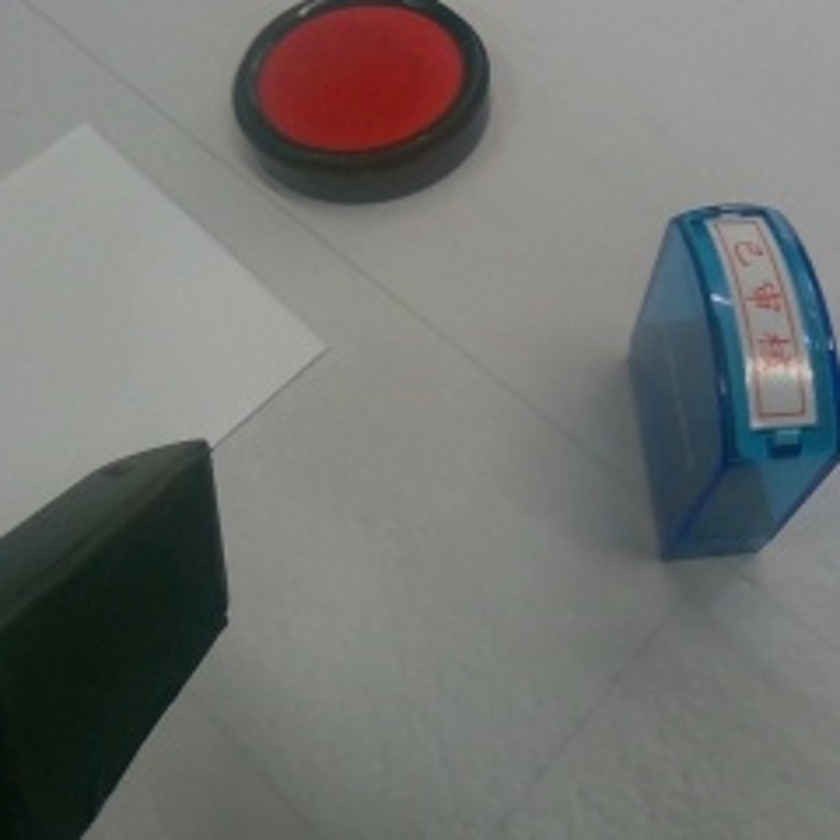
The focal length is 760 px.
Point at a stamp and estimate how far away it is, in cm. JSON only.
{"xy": [740, 383], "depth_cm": 11.3}
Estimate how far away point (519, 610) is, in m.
0.156
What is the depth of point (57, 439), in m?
0.175
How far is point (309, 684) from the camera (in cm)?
15.1
